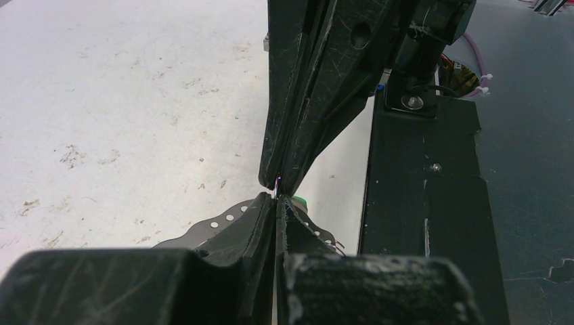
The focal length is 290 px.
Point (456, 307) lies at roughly 3.0 cm from the camera.
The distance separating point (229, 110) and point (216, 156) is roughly 7.9 cm.
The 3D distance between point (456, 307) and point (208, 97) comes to 41.9 cm.
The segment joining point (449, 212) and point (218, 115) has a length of 30.3 cm.
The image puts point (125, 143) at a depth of 36.4 cm.
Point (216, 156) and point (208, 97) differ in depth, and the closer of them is point (216, 156).
